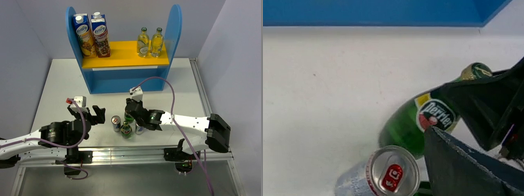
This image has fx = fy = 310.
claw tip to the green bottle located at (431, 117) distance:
19.7 cm
